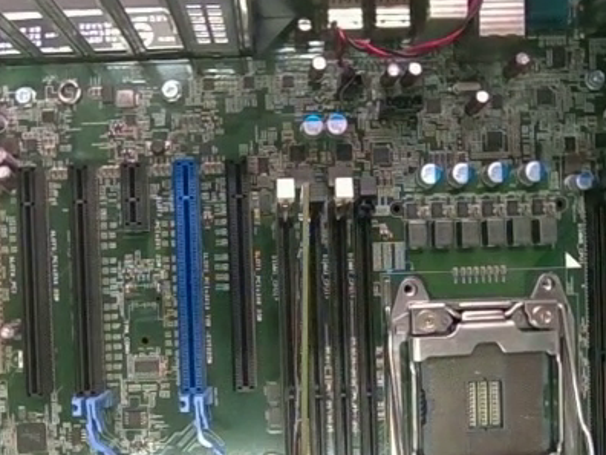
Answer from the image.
(1) What distance is the motherboard at [153, 408] from the camera at?
Solution: 23.5 cm.
(2) I want to know how far the empty processor socket at [482, 402] is from the ram at [306, 350].
Solution: 7.4 cm.
(3) What's the as-the-crow-flies distance from the point at [193, 328] to the motherboard at [153, 408]?
Solution: 3.8 cm.
(4) What's the z-distance of the empty processor socket at [482, 402] from the camera?
Solution: 24.0 cm.
(5) How much distance separates the camera from the point at [112, 112]?
Solution: 24.3 cm.
(6) What is the depth value of the ram at [306, 350]?
Solution: 23.7 cm.
(7) Tell me if the point at [566, 337] is nearer to the camera than 31 cm. Return a boolean.
Solution: True
